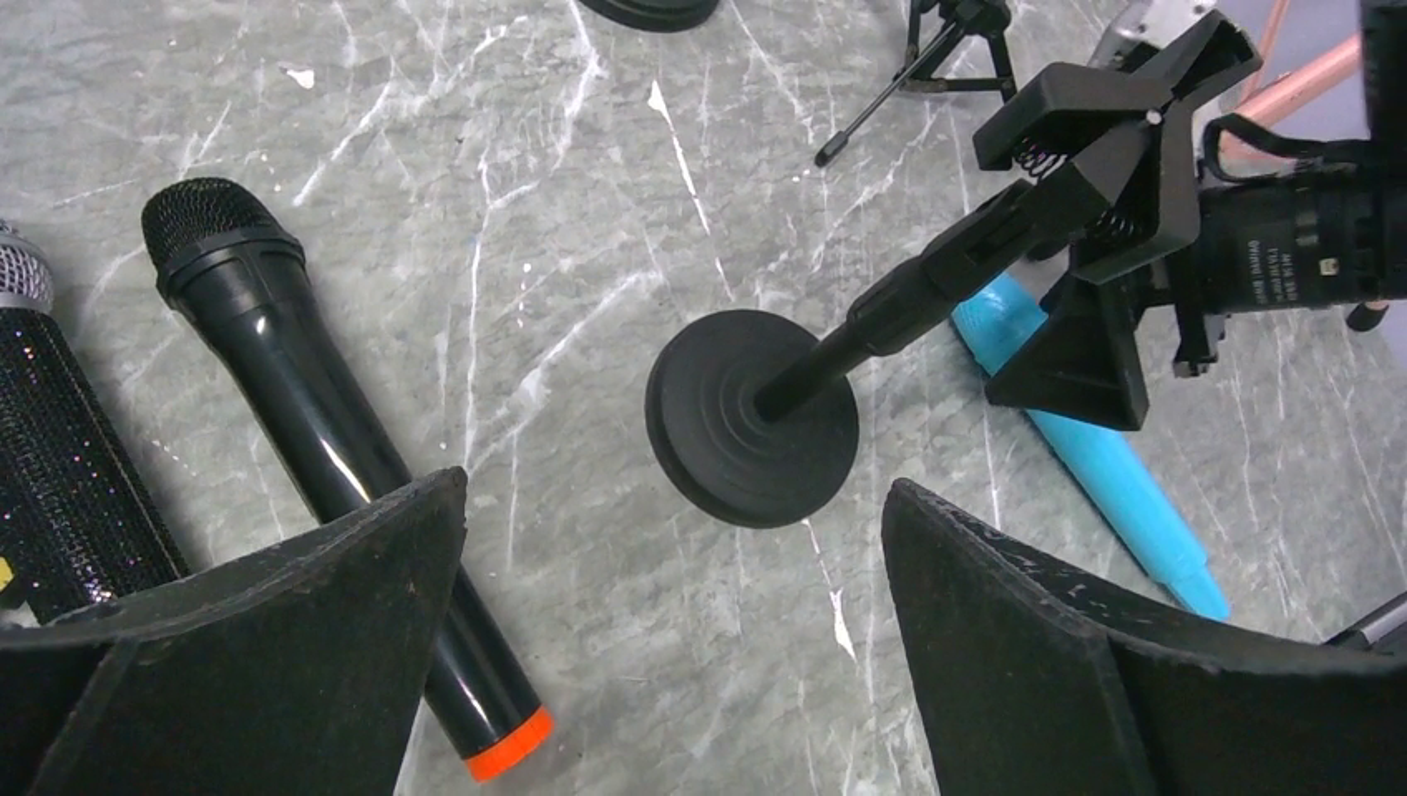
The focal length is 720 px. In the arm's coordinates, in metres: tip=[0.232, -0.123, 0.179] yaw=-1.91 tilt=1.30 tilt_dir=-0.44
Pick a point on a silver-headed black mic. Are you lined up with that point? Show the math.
Silver-headed black mic: pixel (58, 473)
Spot straight below the gripper: (538, 590)
Offset right in the picture ≈ -0.158 m
Offset up in the picture ≈ 0.022 m
Picture right, in the arm's axes = (cos(yaw), sin(yaw)) = (cos(-1.91), sin(-1.91)) = (-0.333, -0.943)
Picture up, in the arm's axes = (-sin(yaw), cos(yaw)) = (0.943, -0.333)
Move = offset right × picture right + offset up × picture up = -0.158 × (-0.333, -0.943) + 0.022 × (0.943, -0.333) = (0.073, 0.142) m
Target = tip + move = (0.232, -0.123) + (0.073, 0.142) = (0.305, 0.019) m
Distance to move = √(0.073² + 0.142²) = 0.160 m
Lined up (within 0.02 m)? 0.160 ≥ 0.02, so no
